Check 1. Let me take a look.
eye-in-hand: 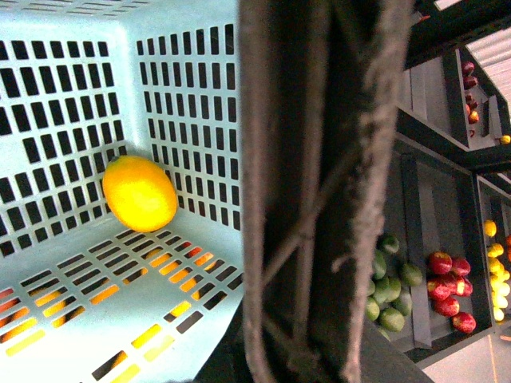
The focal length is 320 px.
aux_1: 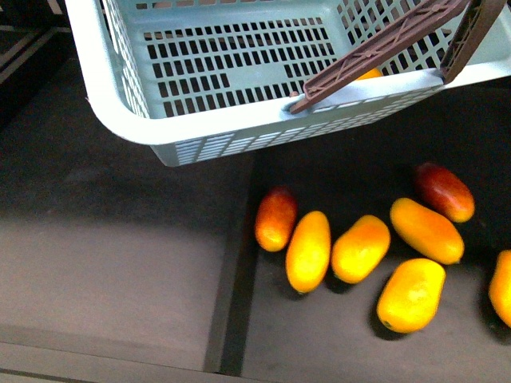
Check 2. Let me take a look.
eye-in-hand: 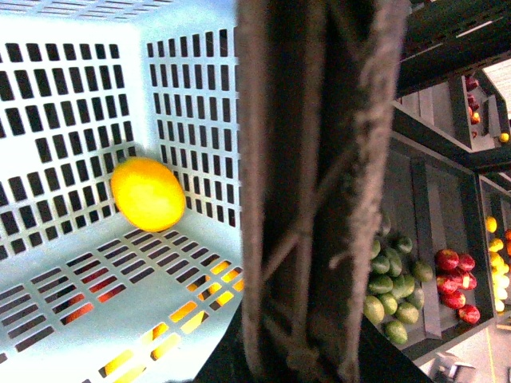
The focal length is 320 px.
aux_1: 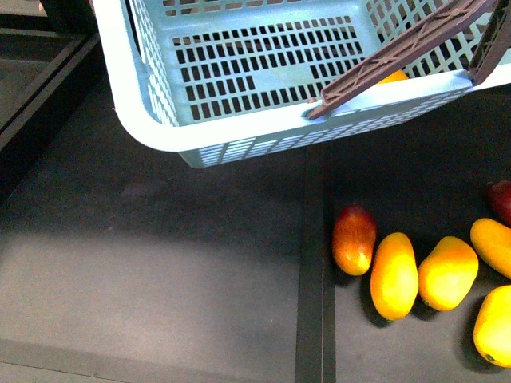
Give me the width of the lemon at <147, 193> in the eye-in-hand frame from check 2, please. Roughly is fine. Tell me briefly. 59 millimetres
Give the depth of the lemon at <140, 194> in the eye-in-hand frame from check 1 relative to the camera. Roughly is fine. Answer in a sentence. Its depth is about 281 millimetres.
